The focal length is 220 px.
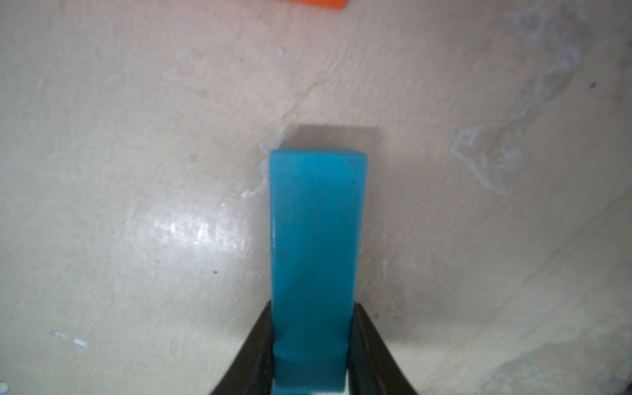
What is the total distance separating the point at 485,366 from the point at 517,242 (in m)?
0.063

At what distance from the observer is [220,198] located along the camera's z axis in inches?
3.31

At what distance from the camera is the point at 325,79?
2.93 inches

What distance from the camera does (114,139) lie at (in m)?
0.078

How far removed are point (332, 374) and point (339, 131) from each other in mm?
88

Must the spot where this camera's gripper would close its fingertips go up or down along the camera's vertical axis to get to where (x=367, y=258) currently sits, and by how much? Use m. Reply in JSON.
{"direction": "up", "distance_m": 0.026}

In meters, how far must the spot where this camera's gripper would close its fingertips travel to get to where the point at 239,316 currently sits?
0.033

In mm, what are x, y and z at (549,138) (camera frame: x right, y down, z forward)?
(87, -20, 82)

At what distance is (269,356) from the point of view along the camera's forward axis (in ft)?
0.267

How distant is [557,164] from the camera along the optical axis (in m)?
0.084

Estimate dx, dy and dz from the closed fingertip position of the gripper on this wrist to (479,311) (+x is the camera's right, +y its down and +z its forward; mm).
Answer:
(75, -2, 5)

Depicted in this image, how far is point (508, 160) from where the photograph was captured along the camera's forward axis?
0.083 m

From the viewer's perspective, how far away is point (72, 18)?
69mm

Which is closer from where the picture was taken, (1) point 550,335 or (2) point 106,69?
(2) point 106,69

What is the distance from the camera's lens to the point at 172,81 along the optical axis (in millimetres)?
74

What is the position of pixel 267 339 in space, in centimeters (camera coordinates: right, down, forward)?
(-1.6, 4.6, 7.6)

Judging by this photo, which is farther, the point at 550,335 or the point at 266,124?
the point at 550,335

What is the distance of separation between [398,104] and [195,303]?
0.363 ft

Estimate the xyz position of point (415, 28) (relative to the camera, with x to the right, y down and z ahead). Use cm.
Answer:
(3.3, -5.1, 7.2)

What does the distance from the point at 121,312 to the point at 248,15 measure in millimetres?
121

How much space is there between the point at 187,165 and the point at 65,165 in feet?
0.142

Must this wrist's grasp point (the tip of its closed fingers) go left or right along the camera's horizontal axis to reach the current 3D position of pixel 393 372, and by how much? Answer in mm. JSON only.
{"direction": "right", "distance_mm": 22}

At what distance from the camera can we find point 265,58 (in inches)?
2.85

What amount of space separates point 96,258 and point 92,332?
0.118ft

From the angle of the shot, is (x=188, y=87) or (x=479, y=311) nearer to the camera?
(x=188, y=87)
